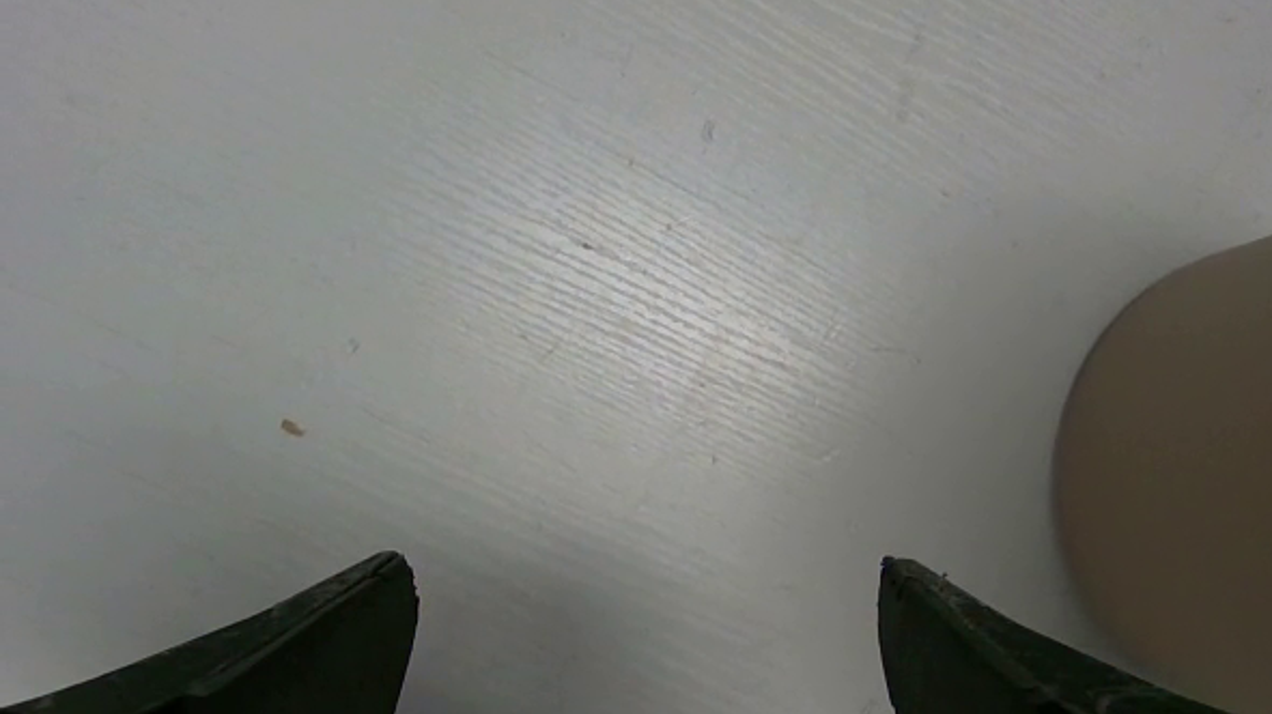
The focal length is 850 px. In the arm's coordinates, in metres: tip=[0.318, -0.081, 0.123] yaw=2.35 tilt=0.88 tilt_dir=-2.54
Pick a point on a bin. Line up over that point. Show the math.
Bin: pixel (1227, 495)
Going straight down, the gripper lands at: (582, 528)
Gap right in the picture: about 0.148 m
Gap up in the picture: about 0.012 m
Picture right, in the arm's axes = (cos(yaw), sin(yaw)) = (cos(2.35), sin(2.35)) = (-0.703, 0.711)
Picture up, in the arm's axes = (-sin(yaw), cos(yaw)) = (-0.711, -0.703)
Move = gap right * picture right + gap up * picture up = 0.148 * (-0.703, 0.711) + 0.012 * (-0.711, -0.703) = (-0.113, 0.097) m
New position = tip + move = (0.318, -0.081) + (-0.113, 0.097) = (0.205, 0.016) m
Distance to move = sqrt((-0.113)^2 + 0.097^2) = 0.149 m
Lined up to begin with (within 0.02 m)? 0.149 >= 0.02, so no
